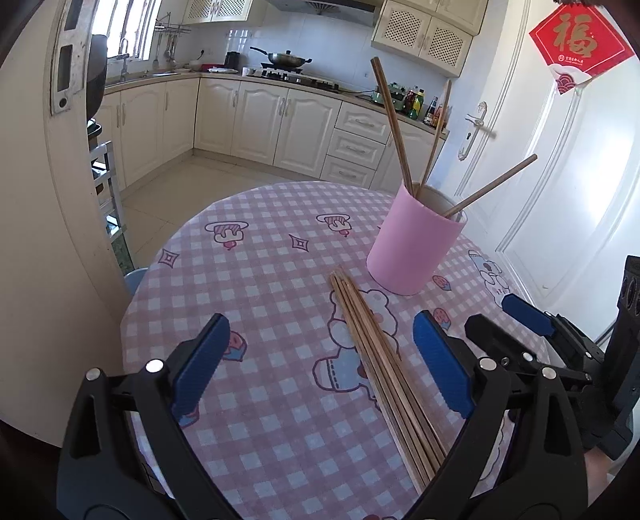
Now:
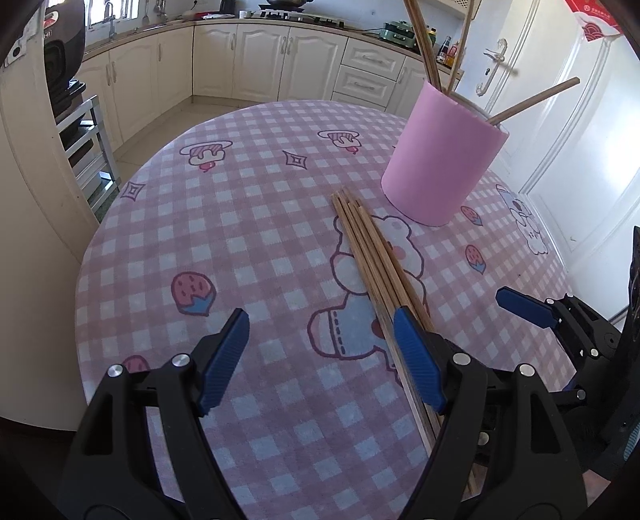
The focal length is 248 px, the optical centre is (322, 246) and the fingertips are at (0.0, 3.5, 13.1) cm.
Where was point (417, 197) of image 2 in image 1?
[393, 275]
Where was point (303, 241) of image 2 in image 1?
[307, 310]
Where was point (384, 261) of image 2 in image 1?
[366, 324]
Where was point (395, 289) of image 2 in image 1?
[375, 344]
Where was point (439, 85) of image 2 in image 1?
[411, 191]
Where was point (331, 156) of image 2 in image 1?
[327, 239]
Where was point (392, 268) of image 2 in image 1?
[373, 329]
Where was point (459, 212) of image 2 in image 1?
[430, 281]
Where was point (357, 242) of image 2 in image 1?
[348, 310]
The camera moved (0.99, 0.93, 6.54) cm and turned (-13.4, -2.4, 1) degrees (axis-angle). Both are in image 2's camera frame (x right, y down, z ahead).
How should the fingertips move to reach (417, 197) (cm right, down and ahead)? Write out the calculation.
In image 1: (393, 275)
Lens distortion: too large to triangulate
Depth ~ 19.3 cm
Right of the camera ~ 7.9 cm
Down from the camera ~ -4.1 cm
Offset = (right, down, depth) - fingertips = (7.9, -4.1, 19.3) - (0.0, 3.5, 13.1) = (7.9, -7.6, 6.2) cm
Would the fingertips close on that exact spot? no
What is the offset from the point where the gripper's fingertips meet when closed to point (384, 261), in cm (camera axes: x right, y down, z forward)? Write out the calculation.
In image 1: (366, 324)
Lens distortion: small
Corrected for the turn = (366, 324) rotated by (13.4, 2.4, -1) degrees = (375, 263)
Disparity in x = 375 - 384 = -9 px, too small to triangulate
Depth ~ 16.4 cm
Right of the camera = (x - centre x) * depth / focal length = (384 - 322) * 16.4 / 248 = 4.1 cm
Down from the camera = (y - centre y) * depth / focal length = (261 - 246) * 16.4 / 248 = 1.0 cm
Offset = (right, down, depth) - fingertips = (4.1, 1.0, 16.4) - (0.0, 3.5, 13.1) = (4.1, -2.5, 3.3) cm
Would the fingertips close on that exact spot? no
